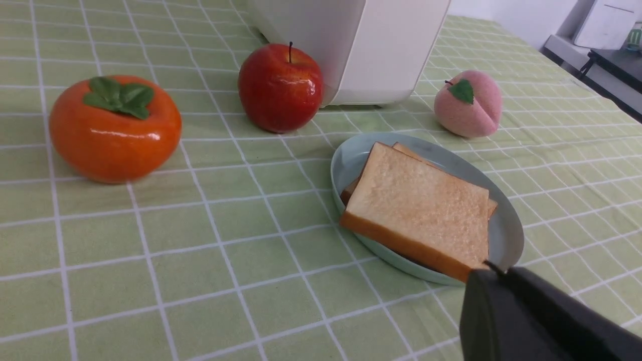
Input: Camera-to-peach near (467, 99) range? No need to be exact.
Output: 51 cm.
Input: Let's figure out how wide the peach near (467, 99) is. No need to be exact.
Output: That'd be about 7 cm.
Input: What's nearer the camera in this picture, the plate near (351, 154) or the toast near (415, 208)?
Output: Looks like the toast.
